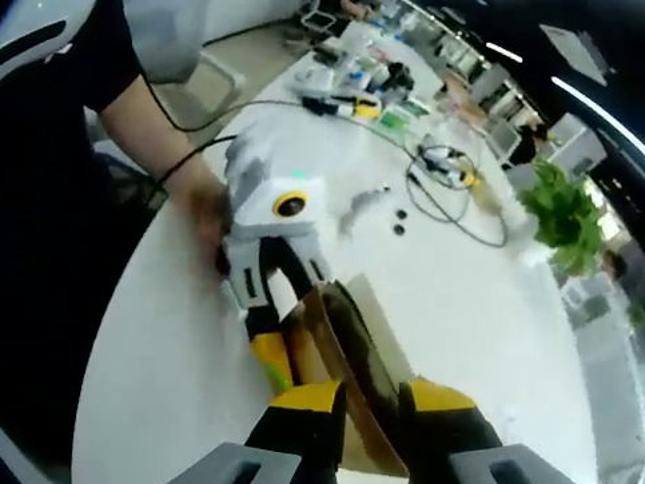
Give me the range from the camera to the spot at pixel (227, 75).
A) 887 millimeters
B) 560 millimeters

A

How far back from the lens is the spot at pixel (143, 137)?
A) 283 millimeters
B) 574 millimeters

A

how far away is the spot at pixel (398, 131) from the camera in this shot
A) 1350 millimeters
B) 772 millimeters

B

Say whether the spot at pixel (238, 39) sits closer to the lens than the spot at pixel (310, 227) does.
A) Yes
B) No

B

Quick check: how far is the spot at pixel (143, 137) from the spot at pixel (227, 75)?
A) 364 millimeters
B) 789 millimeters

B

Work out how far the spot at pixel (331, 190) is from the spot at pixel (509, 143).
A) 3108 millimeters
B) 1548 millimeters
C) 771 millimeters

A

